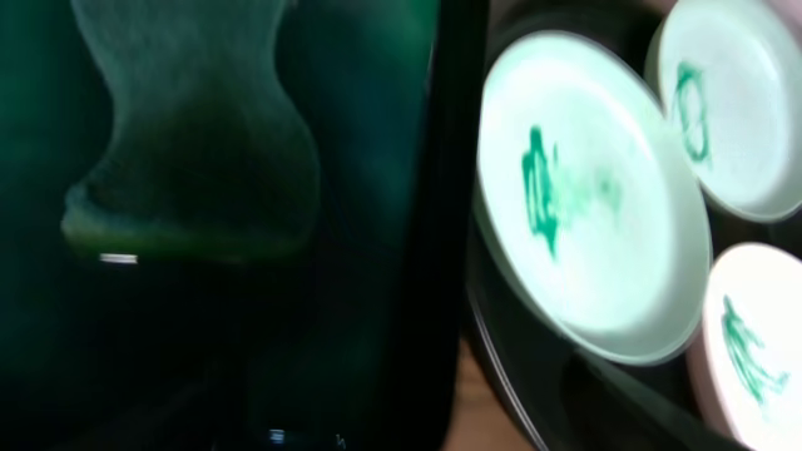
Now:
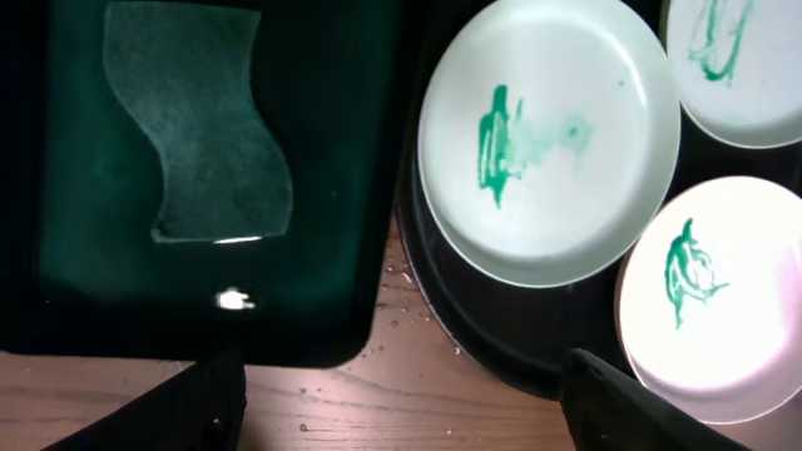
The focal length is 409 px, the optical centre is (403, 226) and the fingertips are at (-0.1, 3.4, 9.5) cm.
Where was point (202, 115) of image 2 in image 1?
[212, 43]
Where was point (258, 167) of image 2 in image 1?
[276, 136]
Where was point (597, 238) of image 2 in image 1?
[655, 310]
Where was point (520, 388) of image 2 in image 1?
out of view
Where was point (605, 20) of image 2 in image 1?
[611, 89]
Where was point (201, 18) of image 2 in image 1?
out of view
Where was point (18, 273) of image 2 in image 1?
out of view
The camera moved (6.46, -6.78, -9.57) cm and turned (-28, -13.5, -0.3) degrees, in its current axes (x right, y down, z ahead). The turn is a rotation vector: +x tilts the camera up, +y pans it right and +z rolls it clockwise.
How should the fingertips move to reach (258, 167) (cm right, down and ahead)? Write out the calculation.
Same point in image 1: (276, 136)
Lens distortion: small
Corrected for the turn = (276, 136) rotated by (28, 13.5, 0.3) degrees = (359, -111)
Parallax in y = -111 - 167 = -278 px
Pixels from centre = -111 - 226 = -337 px
Depth = (focal length * move down - pixels from centre * move ahead) / parallax = (409 * (-6.78) - (-337) * (-9.57)) / (-278) = (-2773.02 - 3225.09) / (-278) = -5998.11 / (-278) = 21.6 cm
Right of the camera = (x - centre x) * depth / focal length = (258 - 403) * 21.6 / 409 = -7.7 cm
Down from the camera = (y - centre y) * depth / focal length = (167 - 226) * 21.6 / 409 = -3.1 cm
Offset = (right, down, depth) - fingertips = (-7.7, -3.1, 21.6) - (-0.1, 3.4, 9.5) = (-7.6, -6.5, 12.1) cm
Between the fingers? no
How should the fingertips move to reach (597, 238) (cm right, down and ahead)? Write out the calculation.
Same point in image 1: (655, 310)
Lens distortion: small
Corrected for the turn = (655, 310) rotated by (28, 13.5, 0.3) degrees = (822, 103)
Parallax in x = 822 - 597 = 225 px
Pixels from centre = 822 - 403 = 419 px
Depth = (focal length * move right - pixels from centre * move ahead) / parallax = (409 * 6.46 - 419 * (-9.57)) / 225 = (2642.14 - (-4009.83)) / 225 = 6651.97 / 225 = 29.6 cm
Right of the camera = (x - centre x) * depth / focal length = (597 - 403) * 29.6 / 409 = 14.0 cm
Down from the camera = (y - centre y) * depth / focal length = (238 - 226) * 29.6 / 409 = 0.9 cm
Offset = (right, down, depth) - fingertips = (14.0, 0.9, 29.6) - (-0.1, 3.4, 9.5) = (14.1, -2.5, 20.1) cm
Between the fingers? no
